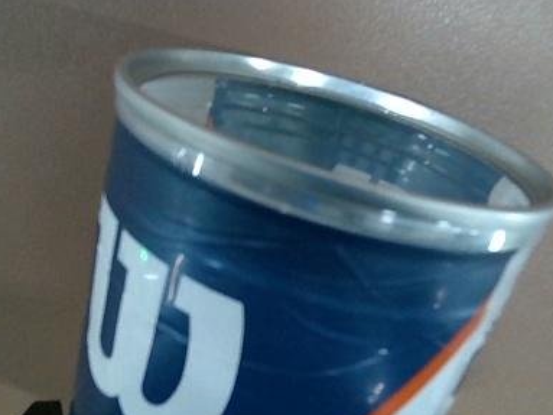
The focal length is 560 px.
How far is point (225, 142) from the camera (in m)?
0.073
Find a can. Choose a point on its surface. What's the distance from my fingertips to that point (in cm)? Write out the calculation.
Where the fingertips would meet: pixel (229, 408), depth: about 16.4 cm
Can: pixel (315, 242), depth: about 7.6 cm
Forward = object depth - fingertip depth = 7.6 - 16.4 = -8.8 cm
Right of the fingertips: about 1.8 cm
Down from the fingertips: about -5.5 cm
Straight-line distance = sqrt(forward^2 + right^2 + down^2) = sqrt((-8.8)^2 + 1.8^2 + (-5.5)^2) = 10.5 cm
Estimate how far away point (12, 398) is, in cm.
16.4
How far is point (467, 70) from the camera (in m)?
0.125
